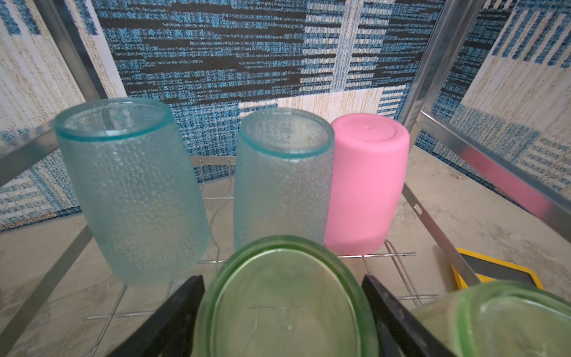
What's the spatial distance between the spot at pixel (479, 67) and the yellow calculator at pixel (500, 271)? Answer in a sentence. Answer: The actual distance between the spot at pixel (479, 67) and the yellow calculator at pixel (500, 271) is close to 35.7 cm.
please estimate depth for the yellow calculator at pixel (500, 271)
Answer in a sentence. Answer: The camera sees the yellow calculator at pixel (500, 271) at a depth of 22.7 cm.
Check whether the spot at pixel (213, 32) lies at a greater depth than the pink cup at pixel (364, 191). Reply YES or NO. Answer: YES
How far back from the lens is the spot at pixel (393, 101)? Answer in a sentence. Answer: From the lens, the spot at pixel (393, 101) is about 48.0 cm away.
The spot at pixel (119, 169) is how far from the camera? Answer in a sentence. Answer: The distance from the camera to the spot at pixel (119, 169) is 10.9 cm.
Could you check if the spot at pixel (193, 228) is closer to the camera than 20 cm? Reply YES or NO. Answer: YES
